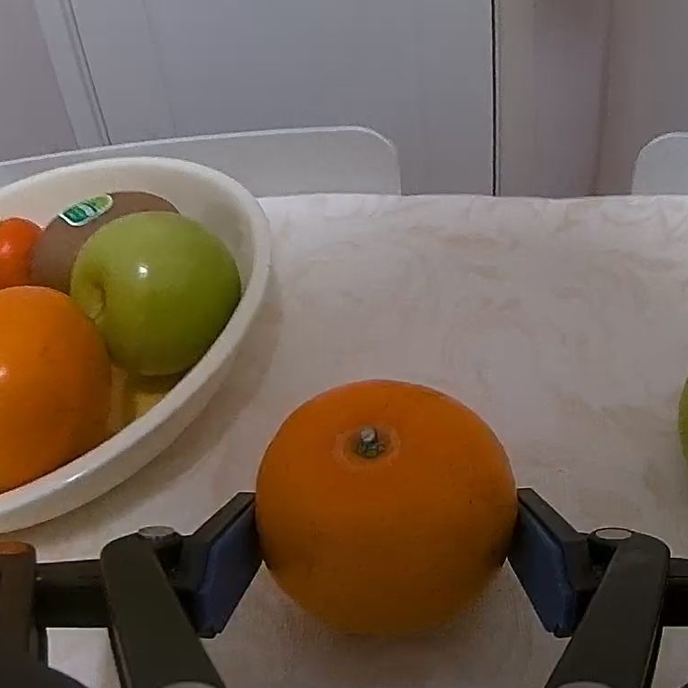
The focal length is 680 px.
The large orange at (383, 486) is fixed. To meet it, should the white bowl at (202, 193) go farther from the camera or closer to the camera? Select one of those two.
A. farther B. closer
B. closer
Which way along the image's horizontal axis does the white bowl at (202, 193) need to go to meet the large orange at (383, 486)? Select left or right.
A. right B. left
A. right
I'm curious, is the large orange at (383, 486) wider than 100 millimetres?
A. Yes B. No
B. No
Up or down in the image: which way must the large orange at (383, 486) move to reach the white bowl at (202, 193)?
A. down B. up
B. up
